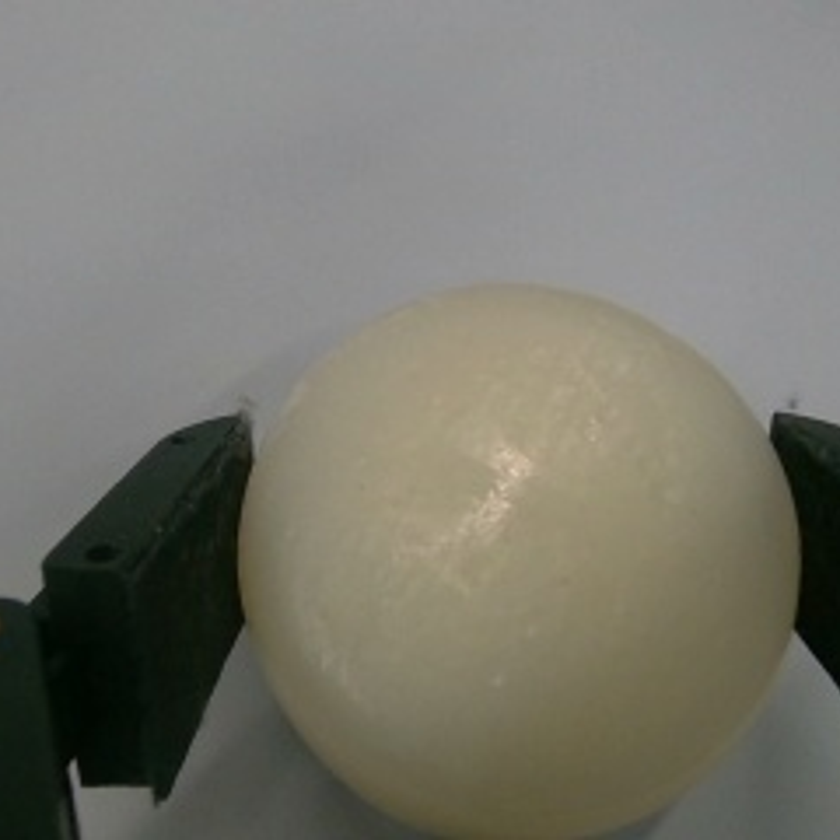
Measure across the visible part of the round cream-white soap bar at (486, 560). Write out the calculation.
Actual span ≈ 5.9 cm
Edge pixels: (243, 560), (796, 560)
Apparent span = 796 − 243 = 553 px
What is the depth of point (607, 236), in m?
0.144
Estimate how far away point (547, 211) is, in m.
0.146
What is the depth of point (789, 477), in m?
0.092
